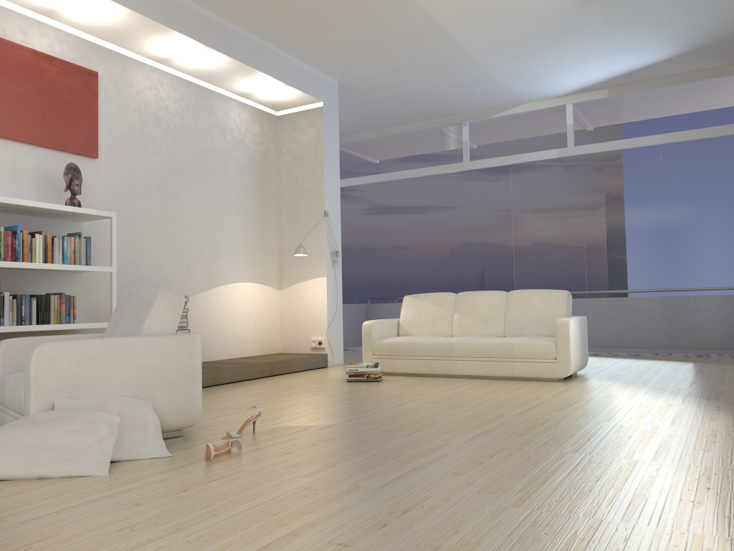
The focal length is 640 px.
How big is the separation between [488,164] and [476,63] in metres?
2.08

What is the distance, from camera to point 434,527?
80.0 inches

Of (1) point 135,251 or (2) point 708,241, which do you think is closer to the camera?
(1) point 135,251

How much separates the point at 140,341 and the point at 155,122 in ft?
12.1

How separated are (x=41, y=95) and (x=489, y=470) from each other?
4.76 meters

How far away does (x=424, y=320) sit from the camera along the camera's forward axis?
7.00 metres

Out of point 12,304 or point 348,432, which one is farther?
point 12,304

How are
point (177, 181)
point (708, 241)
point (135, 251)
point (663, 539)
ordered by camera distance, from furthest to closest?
point (708, 241)
point (177, 181)
point (135, 251)
point (663, 539)

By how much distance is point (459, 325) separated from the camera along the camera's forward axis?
679 cm

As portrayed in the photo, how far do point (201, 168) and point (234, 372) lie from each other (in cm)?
229

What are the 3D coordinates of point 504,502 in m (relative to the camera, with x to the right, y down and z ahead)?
(0.49, 0.81, 2.27)

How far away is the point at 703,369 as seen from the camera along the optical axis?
654cm

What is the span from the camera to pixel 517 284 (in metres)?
9.15

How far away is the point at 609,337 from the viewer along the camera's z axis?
8.50 meters

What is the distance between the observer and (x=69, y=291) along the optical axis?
216 inches

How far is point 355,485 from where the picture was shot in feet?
8.32

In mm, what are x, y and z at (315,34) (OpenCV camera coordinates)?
(-539, -2529, 6685)

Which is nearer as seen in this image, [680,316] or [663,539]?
[663,539]

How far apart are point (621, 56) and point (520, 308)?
3.37 m

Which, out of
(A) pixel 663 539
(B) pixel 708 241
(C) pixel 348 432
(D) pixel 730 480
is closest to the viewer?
(A) pixel 663 539

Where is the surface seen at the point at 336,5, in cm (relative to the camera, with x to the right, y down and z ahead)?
(-29, -257, 605)

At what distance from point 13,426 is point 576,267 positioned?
7.41m

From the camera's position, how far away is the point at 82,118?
18.5ft
